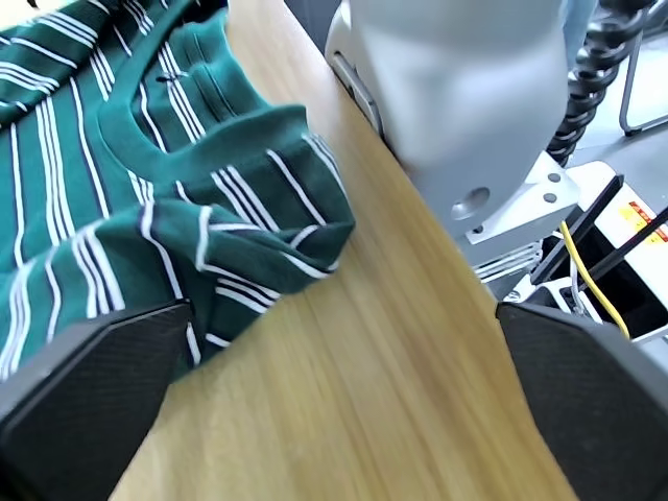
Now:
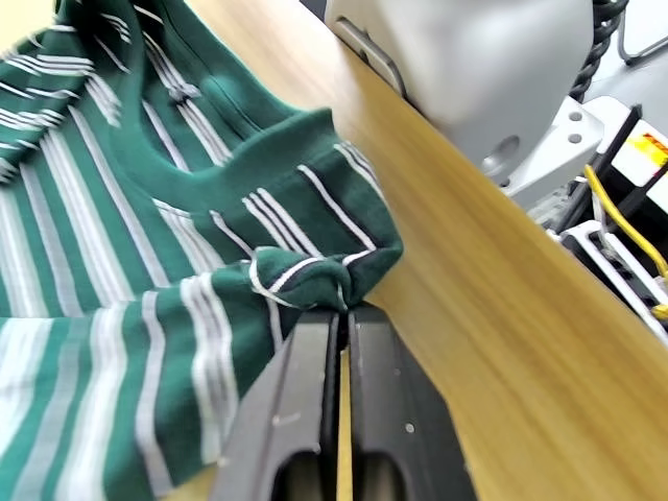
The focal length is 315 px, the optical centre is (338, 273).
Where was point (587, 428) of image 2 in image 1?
[483, 481]
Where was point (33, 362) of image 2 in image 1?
out of view
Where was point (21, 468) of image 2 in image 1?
out of view
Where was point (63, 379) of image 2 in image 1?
out of view
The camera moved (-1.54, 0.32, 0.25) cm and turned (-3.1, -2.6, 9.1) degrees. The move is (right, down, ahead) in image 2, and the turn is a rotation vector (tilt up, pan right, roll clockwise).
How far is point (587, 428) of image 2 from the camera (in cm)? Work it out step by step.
Same point in image 1: (483, 481)
Lens distortion: small
Without the rotation = (483, 481) rotated by (3.1, 2.6, -9.1) degrees = (526, 436)
Disparity in x = 526 − 587 = -61 px
Pixels from centre = 526 − 338 = 188 px
Depth = (focal length × move right − pixels from centre × move ahead) ÷ disparity = (315 × (-1.54) − 188 × 0.25) ÷ (-61) = (-485.1 − 47) ÷ (-61) = -532.1 ÷ (-61) = 8.7 cm
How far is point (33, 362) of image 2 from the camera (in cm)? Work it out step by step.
Same point in image 1: out of view, so can't triangulate
Depth ≈ 11.4 cm
